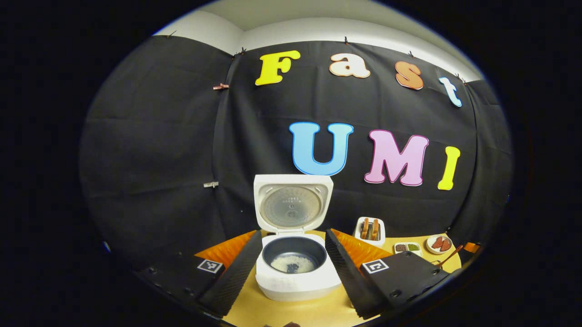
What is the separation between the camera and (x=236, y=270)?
6.9 centimetres

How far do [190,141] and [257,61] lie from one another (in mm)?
773

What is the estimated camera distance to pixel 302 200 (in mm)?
451

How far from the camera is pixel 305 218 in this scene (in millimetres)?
475

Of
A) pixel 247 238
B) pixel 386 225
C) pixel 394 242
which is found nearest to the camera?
pixel 247 238

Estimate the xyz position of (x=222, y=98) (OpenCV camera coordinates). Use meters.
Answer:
(-0.466, -0.518, 0.790)

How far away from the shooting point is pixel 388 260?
63 mm

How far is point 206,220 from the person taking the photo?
762 millimetres

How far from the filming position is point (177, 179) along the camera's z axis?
0.610m

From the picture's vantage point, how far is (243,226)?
0.862 metres

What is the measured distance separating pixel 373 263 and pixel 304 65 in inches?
39.37

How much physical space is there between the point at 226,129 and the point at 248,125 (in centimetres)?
16.4

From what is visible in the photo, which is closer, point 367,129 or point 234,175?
point 367,129

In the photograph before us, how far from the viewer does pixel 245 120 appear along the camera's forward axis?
0.777m

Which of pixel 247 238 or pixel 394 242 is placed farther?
pixel 394 242

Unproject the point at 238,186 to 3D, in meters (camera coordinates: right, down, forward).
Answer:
(-0.326, 0.141, 0.845)

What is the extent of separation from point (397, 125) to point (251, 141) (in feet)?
2.600
